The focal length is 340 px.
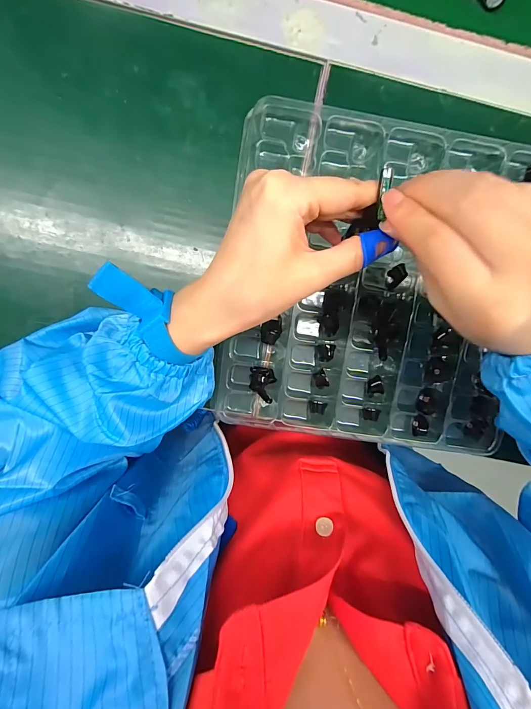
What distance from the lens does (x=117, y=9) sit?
253 millimetres

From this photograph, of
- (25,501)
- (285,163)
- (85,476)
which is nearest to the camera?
(25,501)

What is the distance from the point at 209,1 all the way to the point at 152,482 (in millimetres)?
386

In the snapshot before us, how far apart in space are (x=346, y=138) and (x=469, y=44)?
13.0 cm

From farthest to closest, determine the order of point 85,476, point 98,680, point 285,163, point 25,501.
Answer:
point 285,163 > point 85,476 > point 25,501 > point 98,680

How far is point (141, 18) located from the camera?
0.832 feet

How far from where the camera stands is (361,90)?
0.903ft

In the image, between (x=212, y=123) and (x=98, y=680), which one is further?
(x=212, y=123)

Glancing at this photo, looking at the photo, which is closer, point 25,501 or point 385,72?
point 25,501

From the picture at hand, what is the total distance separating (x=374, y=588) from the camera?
0.657 feet

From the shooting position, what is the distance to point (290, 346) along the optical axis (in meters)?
0.284

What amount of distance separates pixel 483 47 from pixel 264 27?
0.178 m

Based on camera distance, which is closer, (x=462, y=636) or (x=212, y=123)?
(x=462, y=636)

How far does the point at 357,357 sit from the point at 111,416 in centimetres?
19.9

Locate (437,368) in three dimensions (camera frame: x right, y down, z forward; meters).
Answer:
(0.149, 0.012, 0.292)

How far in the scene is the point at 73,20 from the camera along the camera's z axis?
0.834 feet

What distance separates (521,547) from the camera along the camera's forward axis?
24.1cm

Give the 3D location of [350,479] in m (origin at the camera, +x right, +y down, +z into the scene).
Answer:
(0.065, 0.095, 0.256)

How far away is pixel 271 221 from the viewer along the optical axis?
0.541 feet

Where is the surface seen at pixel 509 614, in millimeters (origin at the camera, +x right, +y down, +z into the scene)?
(147, 156, 203)

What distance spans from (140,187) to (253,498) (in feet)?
0.840

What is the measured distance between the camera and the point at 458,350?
283 millimetres

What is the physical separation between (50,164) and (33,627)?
0.307m
